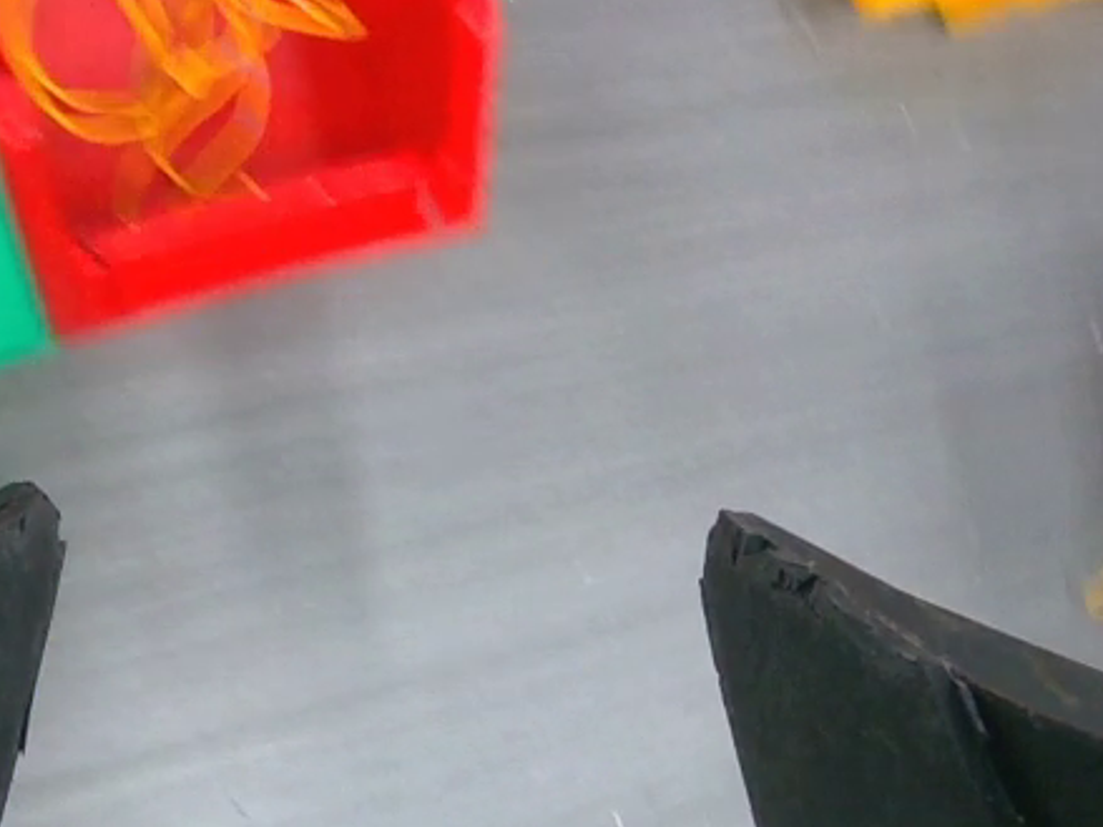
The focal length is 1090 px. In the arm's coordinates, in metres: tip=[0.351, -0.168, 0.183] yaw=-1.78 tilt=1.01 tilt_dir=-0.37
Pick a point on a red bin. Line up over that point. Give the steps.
Red bin: pixel (420, 157)
Going straight down, the gripper lands at: (243, 530)
Gap right in the picture ~ 0.044 m
Gap up in the picture ~ 0.102 m
Picture right, in the arm's axes = (cos(yaw), sin(yaw)) = (cos(-1.78), sin(-1.78)) = (-0.208, -0.978)
Picture up, in the arm's axes = (-sin(yaw), cos(yaw)) = (0.978, -0.208)
Move = gap right * picture right + gap up * picture up = 0.044 * (-0.208, -0.978) + 0.102 * (0.978, -0.208) = (0.091, -0.064) m
New position = tip + move = (0.351, -0.168) + (0.091, -0.064) = (0.442, -0.232) m
Length of the move = sqrt(0.091**2 + (-0.064)**2) = 0.111 m
Already lined up (within 0.02 m)? 0.111 >= 0.02, so no
